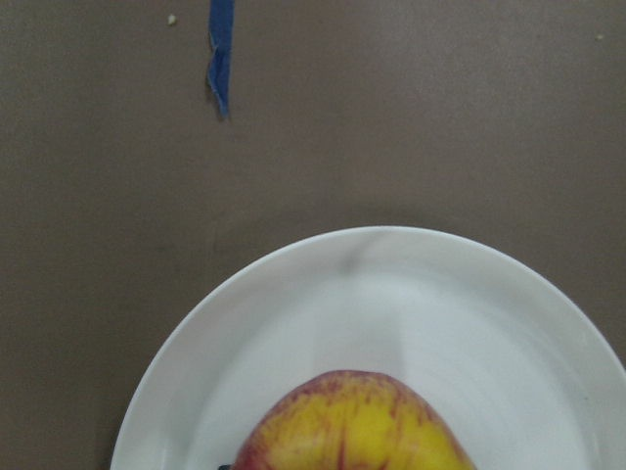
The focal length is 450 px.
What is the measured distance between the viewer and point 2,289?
172mm

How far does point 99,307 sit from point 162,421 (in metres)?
0.05

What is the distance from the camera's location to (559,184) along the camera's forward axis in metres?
0.19

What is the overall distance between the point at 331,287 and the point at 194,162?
0.07 meters

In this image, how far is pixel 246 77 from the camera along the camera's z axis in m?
0.19

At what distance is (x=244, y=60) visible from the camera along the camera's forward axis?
0.19 m

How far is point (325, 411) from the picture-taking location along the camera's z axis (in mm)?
138

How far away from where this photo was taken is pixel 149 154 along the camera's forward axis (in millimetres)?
181

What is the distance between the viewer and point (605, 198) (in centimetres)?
18.7

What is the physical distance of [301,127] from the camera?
0.608 ft

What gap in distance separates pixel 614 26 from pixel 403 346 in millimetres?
167

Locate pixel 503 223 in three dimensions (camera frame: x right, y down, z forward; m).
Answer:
(0.077, -0.005, 0.184)

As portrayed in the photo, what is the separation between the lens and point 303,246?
0.16 meters

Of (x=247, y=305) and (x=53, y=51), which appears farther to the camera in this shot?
(x=53, y=51)

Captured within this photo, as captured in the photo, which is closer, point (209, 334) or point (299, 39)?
point (209, 334)

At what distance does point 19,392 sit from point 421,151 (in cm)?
18.0

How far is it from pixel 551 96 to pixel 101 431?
8.78 inches

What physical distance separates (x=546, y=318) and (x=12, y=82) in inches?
8.91

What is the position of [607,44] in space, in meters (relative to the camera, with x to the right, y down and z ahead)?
(0.128, -0.084, 0.196)

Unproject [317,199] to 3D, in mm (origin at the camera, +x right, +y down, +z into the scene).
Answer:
(2, -15, 182)
